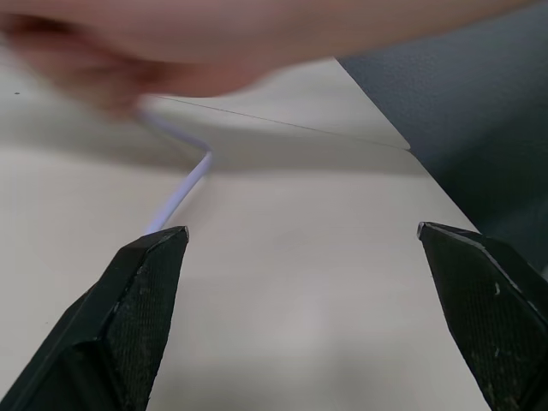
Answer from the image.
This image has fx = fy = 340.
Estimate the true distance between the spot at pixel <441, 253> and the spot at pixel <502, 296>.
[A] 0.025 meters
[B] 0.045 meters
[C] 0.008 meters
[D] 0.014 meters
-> A
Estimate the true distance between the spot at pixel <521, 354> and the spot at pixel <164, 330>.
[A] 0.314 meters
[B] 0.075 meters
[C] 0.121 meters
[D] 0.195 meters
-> B
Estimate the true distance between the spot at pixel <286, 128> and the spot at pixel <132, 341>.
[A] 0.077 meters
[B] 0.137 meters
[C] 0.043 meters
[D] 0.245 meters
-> D
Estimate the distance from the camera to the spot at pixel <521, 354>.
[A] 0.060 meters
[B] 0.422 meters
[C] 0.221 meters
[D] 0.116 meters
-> A
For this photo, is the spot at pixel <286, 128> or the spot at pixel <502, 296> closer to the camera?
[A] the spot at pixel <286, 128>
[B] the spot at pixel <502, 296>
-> B
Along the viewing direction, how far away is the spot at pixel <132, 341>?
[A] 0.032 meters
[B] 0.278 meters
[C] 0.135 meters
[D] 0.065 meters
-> D
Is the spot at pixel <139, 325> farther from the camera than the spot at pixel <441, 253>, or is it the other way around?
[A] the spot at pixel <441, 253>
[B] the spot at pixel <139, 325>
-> A
